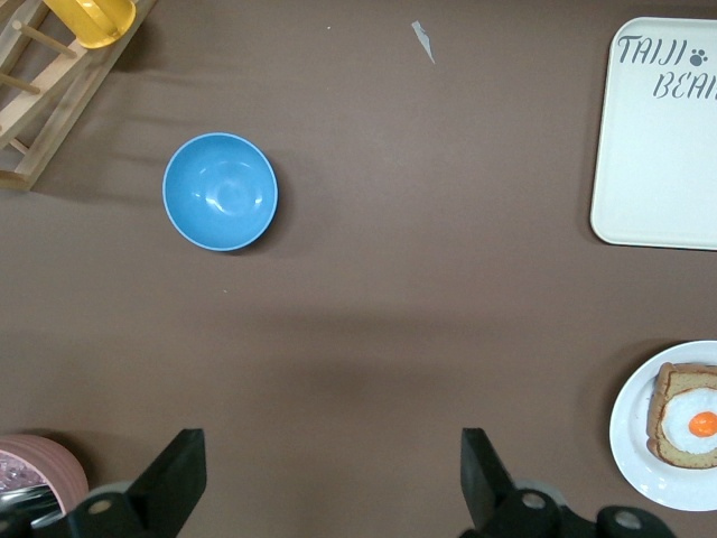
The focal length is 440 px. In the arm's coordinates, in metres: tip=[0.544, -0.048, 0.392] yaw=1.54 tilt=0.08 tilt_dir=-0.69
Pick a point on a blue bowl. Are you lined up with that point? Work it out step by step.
Blue bowl: pixel (220, 191)
Where the gripper would land: (368, 277)
Error right in the image: about -0.183 m
Error up in the image: about 0.111 m
Image right, in the arm's axes = (cos(yaw), sin(yaw)) = (cos(1.54), sin(1.54)) = (0.031, 1.000)
Image up, in the arm's axes = (-sin(yaw), cos(yaw)) = (-1.000, 0.031)
Move = error right * image right + error up * image up = -0.183 * (0.031, 1.000) + 0.111 * (-1.000, 0.031) = (-0.117, -0.180) m
Target = tip + move = (0.544, -0.048) + (-0.117, -0.180) = (0.427, -0.228) m
Length of the move = sqrt((-0.117)^2 + (-0.180)^2) = 0.215 m
Lined up (within 0.02 m)? 0.215 >= 0.02, so no
